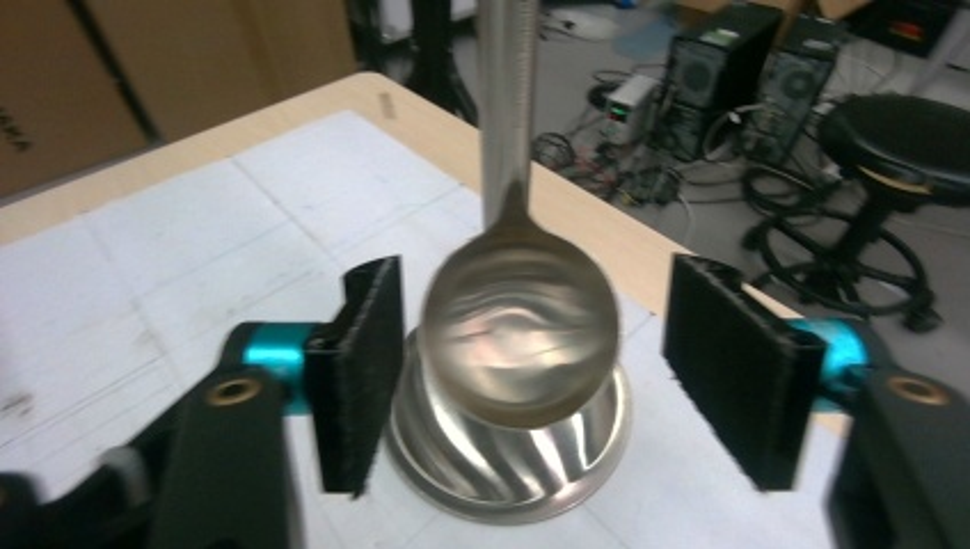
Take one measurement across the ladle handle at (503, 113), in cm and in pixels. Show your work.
True span ≈ 1.5 cm
Edge pixels: (483, 113), (531, 113)
Span in the image = 531 - 483 = 48 px
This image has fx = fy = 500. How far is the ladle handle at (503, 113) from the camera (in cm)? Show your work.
Distance = focal length · true span / span in the image = 500 · 1.5 / 48 = 15.6 cm
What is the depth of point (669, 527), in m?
0.240
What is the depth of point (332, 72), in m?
1.776
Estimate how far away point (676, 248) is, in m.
0.385
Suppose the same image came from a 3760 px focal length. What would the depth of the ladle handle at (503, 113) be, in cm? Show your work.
Distance = focal length · true span / span in the image = 3760 · 1.5 / 48 = 117.5 cm
